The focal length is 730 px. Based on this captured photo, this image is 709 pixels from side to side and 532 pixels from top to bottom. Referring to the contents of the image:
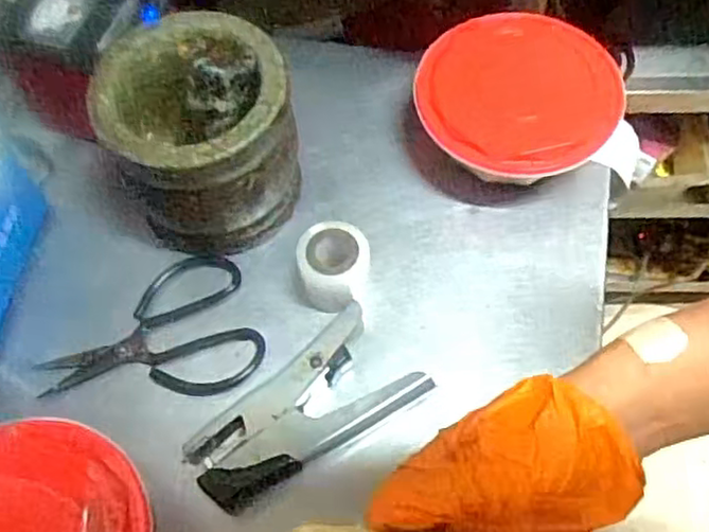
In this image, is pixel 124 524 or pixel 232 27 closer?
pixel 124 524

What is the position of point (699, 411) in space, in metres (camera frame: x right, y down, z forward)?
(0.156, 0.066, 0.333)

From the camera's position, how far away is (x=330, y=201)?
2.044ft

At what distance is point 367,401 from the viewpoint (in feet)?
1.687

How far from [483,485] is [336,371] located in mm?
244

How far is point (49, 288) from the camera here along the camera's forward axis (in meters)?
0.650

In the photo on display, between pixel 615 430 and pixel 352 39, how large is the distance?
2.457ft

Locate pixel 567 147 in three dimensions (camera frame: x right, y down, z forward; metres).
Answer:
(0.166, -0.092, 0.576)

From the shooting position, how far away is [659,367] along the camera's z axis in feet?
1.075

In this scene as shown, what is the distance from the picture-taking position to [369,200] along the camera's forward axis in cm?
62.7

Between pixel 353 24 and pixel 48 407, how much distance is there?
604mm

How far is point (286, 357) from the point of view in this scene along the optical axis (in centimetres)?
56.6

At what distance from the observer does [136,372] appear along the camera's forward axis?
560 mm

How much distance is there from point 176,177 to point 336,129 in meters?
0.198

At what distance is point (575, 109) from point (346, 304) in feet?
0.790

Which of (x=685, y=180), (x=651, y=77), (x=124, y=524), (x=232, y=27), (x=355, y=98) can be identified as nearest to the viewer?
(x=124, y=524)

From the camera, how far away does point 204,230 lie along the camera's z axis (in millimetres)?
577

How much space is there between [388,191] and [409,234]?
0.145 feet

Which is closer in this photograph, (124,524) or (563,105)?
(124,524)

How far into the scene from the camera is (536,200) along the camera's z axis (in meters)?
0.625

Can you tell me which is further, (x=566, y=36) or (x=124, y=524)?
(x=566, y=36)

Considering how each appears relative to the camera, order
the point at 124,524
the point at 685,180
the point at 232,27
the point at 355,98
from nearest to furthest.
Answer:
the point at 124,524 → the point at 232,27 → the point at 355,98 → the point at 685,180

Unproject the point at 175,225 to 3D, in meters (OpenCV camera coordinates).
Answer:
(-0.142, -0.032, 0.573)
